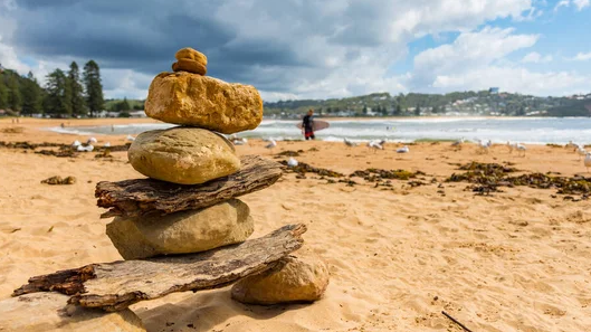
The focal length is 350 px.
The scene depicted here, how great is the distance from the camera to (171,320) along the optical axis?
12.6ft

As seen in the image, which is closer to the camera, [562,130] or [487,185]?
[487,185]

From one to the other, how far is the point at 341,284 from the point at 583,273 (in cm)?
342

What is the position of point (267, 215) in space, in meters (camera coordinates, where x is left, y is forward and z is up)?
(0.62, 7.69, -1.07)

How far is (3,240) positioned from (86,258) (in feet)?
5.02

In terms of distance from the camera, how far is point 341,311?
4.05 m

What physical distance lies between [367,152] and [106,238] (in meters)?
16.3

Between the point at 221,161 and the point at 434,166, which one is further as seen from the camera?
the point at 434,166

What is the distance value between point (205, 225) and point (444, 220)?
566 cm

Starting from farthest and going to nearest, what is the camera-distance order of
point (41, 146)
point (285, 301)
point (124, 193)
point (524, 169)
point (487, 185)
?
point (41, 146)
point (524, 169)
point (487, 185)
point (285, 301)
point (124, 193)

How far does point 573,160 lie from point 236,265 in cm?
1859

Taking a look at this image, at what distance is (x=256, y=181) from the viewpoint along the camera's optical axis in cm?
408

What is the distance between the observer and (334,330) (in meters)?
3.60

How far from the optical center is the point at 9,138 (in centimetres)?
2607

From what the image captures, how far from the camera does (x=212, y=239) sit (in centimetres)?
379

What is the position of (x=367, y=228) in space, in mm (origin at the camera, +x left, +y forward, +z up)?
(-1413, 7041, -1239)

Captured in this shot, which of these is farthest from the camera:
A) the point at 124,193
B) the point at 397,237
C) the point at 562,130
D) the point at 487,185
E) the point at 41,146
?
the point at 562,130

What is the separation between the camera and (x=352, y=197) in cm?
957

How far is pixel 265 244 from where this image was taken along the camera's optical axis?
406cm

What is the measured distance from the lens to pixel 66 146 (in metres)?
19.7

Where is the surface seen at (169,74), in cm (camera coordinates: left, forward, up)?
(133, 364, 97)

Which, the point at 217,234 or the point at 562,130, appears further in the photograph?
the point at 562,130

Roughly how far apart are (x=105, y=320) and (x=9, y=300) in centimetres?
79
